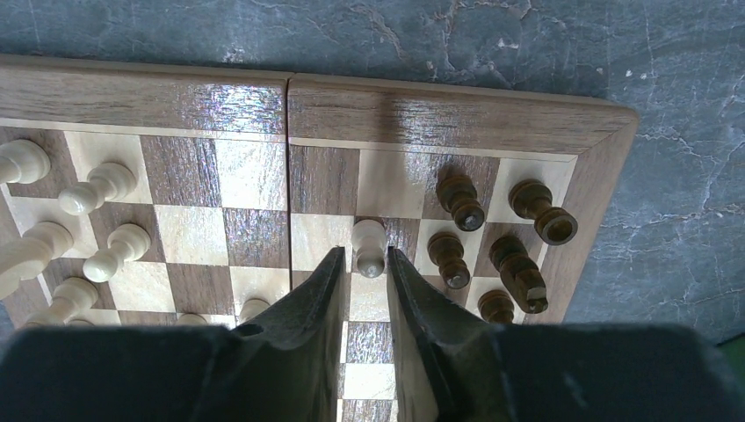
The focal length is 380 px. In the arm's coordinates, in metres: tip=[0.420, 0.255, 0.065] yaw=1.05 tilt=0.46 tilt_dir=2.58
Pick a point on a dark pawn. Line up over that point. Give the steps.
Dark pawn: pixel (443, 246)
Spot straight below the gripper: (365, 256)
Error right in the image: about 0.035 m
Error up in the image: about -0.007 m (measured parallel to the ground, though from here the point appears above the landing spot)
Image right, in the arm's axes = (cos(yaw), sin(yaw)) = (cos(1.05), sin(1.05)) = (0.498, 0.867)
Image up, in the arm's axes = (-sin(yaw), cos(yaw)) = (-0.867, 0.498)
Move = error right * image right + error up * image up = 0.035 * (0.498, 0.867) + (-0.007) * (-0.867, 0.498) = (0.023, 0.027) m
Goal = tip + move = (0.420, 0.255) + (0.023, 0.027) = (0.443, 0.282) m
Distance to move = sqrt(0.023^2 + 0.027^2) = 0.035 m
Lined up before the move (within 0.02 m)? 0.035 >= 0.02, so no
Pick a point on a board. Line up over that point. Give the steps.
Board: pixel (270, 156)
Spot straight below the gripper: (365, 256)
Error right in the image: about -0.038 m
Error up in the image: about 0.035 m
Image right, in the arm's axes = (cos(yaw), sin(yaw)) = (cos(1.05), sin(1.05)) = (0.498, 0.867)
Image up, in the arm's axes = (-sin(yaw), cos(yaw)) = (-0.867, 0.498)
Move = error right * image right + error up * image up = -0.038 * (0.498, 0.867) + 0.035 * (-0.867, 0.498) = (-0.049, -0.016) m
Goal = tip + move = (0.420, 0.255) + (-0.049, -0.016) = (0.371, 0.239) m
Distance to move = sqrt((-0.049)^2 + (-0.016)^2) = 0.052 m
Lined up before the move (within 0.02 m)? 0.052 >= 0.02, so no
